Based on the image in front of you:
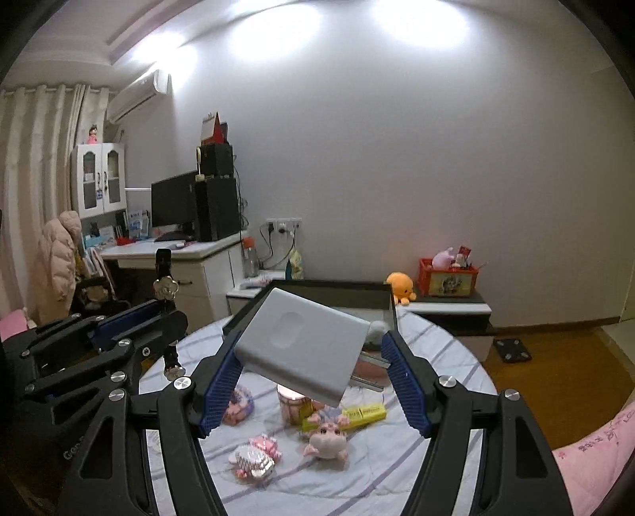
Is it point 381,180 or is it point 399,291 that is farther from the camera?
point 381,180

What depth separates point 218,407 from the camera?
0.074 meters

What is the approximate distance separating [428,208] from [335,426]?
1366mm

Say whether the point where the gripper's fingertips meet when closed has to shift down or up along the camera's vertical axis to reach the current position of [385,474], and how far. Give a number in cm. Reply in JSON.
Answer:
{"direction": "down", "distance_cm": 17.1}

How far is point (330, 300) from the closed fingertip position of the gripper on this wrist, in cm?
42.9

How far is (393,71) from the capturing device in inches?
41.28

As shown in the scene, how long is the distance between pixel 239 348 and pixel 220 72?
2038mm

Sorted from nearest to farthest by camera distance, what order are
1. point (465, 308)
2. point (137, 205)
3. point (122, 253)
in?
1. point (465, 308)
2. point (122, 253)
3. point (137, 205)

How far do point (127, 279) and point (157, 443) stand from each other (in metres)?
2.118

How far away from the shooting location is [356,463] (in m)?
0.198

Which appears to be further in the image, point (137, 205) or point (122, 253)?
point (137, 205)

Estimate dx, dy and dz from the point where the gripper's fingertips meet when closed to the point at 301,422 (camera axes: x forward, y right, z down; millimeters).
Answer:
(130, -15, 147)

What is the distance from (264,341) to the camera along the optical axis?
0.315ft

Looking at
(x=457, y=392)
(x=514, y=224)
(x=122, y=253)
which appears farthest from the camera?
(x=122, y=253)

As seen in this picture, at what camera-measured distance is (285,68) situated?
3.898 feet

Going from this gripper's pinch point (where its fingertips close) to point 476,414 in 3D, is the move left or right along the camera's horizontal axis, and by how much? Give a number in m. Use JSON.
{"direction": "right", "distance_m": 0.053}

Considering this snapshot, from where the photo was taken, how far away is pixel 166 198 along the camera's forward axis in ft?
4.998

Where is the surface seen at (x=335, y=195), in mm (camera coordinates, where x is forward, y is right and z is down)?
(1405, 138, -458)

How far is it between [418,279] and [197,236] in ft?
4.444

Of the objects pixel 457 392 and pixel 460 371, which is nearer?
pixel 457 392

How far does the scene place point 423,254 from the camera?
1.384 meters

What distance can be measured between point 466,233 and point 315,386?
154.1 centimetres

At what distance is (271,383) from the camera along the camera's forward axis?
330 millimetres

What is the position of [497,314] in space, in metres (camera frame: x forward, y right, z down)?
(1.357, 1.317, 0.302)

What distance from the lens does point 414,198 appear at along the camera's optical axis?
129.7 centimetres

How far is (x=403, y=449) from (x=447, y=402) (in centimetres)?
21.9

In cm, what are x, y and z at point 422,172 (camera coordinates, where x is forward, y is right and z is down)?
(123.4, 63.6, -57.5)
